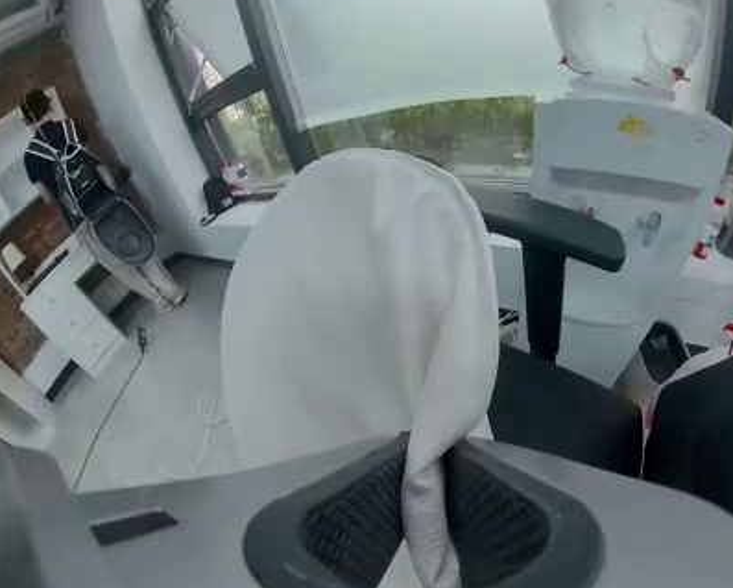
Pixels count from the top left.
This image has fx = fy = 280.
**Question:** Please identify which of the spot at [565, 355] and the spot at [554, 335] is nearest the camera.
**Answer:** That's the spot at [554, 335].

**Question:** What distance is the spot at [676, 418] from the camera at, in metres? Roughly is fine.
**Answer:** 0.21 m from the camera.

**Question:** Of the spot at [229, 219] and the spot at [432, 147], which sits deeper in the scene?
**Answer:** I'd go with the spot at [229, 219].

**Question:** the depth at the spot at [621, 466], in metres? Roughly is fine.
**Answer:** Looks like 0.26 m.

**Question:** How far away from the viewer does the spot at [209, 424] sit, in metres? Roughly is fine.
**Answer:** Approximately 1.14 m.

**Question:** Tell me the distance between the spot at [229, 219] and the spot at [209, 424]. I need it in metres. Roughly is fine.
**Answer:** They're about 1.19 m apart.

